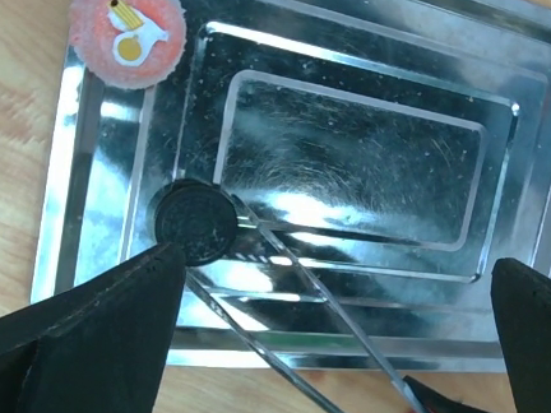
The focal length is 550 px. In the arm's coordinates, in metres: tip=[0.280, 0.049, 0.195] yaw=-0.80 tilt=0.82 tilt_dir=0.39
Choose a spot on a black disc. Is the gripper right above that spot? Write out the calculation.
Black disc: at (195, 222)
Spot straight below the gripper: (223, 190)
Offset right in the image: about -0.017 m
Offset up in the image: about -0.016 m
Image right, in the arm's axes = (cos(yaw), sin(yaw)) = (cos(-0.80), sin(-0.80)) = (0.697, -0.717)
Image up, in the arm's axes = (-sin(yaw), cos(yaw)) = (0.717, 0.697)
Move = offset right * image right + offset up * image up = -0.017 * (0.697, -0.717) + (-0.016) * (0.717, 0.697) = (-0.023, 0.001) m
Goal = tip + move = (0.280, 0.049) + (-0.023, 0.001) = (0.257, 0.050) m
Length of the move = sqrt((-0.023)^2 + 0.001^2) = 0.023 m
Lined up (within 0.02 m)? 0.023 >= 0.02, so no
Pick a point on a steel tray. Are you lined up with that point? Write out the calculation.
Steel tray: at (379, 97)
Spot straight below the gripper: (223, 190)
Offset right in the image: about 0.099 m
Offset up in the image: about 0.056 m
Image right, in the arm's axes = (cos(yaw), sin(yaw)) = (cos(-0.80), sin(-0.80)) = (0.697, -0.717)
Image up, in the arm's axes = (-sin(yaw), cos(yaw)) = (0.717, 0.697)
Move = offset right * image right + offset up * image up = 0.099 * (0.697, -0.717) + 0.056 * (0.717, 0.697) = (0.109, -0.032) m
Goal = tip + move = (0.280, 0.049) + (0.109, -0.032) = (0.389, 0.017) m
Length of the move = sqrt(0.109^2 + (-0.032)^2) = 0.114 m
Lined up (within 0.02 m)? 0.114 >= 0.02, so no
